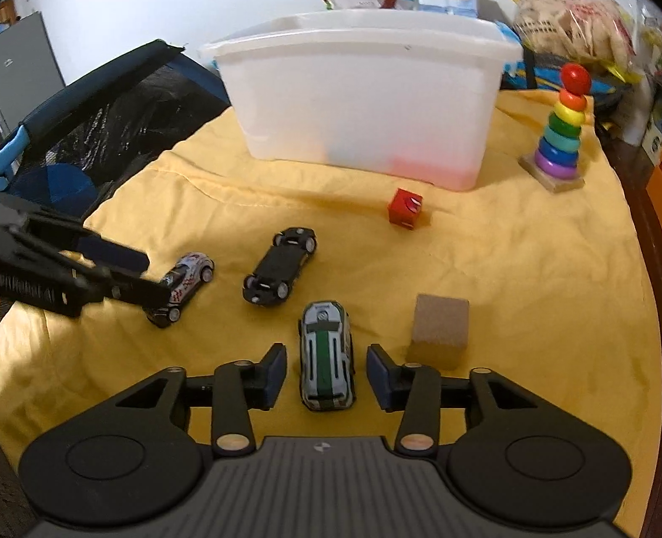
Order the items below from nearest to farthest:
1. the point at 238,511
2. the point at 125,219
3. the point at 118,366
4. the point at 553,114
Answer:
the point at 238,511, the point at 118,366, the point at 553,114, the point at 125,219

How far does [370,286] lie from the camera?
20.3 cm

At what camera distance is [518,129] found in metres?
0.322

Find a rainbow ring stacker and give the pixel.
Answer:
(560, 130)

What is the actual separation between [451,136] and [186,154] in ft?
1.039

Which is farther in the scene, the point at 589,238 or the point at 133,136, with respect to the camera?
the point at 133,136

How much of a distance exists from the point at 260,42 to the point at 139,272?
0.205m

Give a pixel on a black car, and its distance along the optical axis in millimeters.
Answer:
(280, 266), 204 millimeters

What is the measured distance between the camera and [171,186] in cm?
30.7

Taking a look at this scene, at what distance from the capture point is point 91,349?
183 millimetres

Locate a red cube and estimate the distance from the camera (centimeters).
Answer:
(404, 207), 22.0 centimeters

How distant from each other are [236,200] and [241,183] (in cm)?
2.2

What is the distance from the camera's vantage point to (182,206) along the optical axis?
281 mm

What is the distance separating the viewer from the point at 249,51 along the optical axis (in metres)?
0.211

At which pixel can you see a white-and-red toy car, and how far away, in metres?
(184,285), 0.201 metres

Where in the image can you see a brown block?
[440,329]

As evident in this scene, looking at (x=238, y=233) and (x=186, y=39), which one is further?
(x=186, y=39)

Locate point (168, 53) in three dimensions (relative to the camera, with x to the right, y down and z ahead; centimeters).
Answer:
(-36.5, -49.3, 51.3)

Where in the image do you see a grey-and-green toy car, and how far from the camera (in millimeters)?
[327, 357], 149 millimeters

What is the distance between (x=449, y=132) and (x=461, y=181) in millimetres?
50

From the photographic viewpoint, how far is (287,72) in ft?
0.727

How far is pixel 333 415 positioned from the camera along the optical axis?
0.152 meters

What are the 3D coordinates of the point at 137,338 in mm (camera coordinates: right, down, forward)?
(-139, 49, 190)
